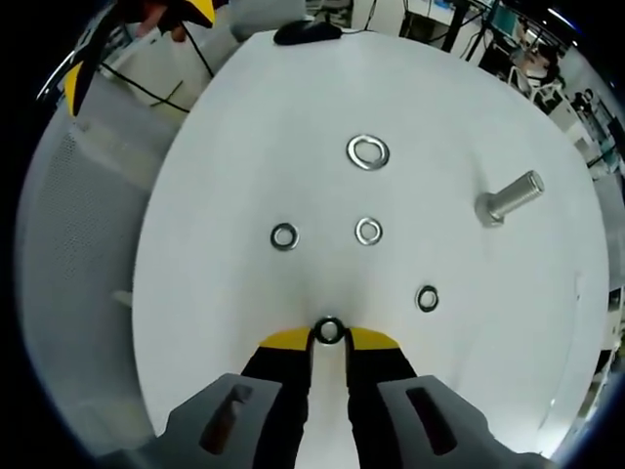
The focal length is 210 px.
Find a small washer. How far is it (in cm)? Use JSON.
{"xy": [283, 227], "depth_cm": 13.6}
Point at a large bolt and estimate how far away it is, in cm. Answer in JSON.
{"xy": [493, 207], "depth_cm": 12.2}
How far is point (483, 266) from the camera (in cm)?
12.8
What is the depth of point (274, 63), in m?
0.190
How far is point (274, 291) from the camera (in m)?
0.126
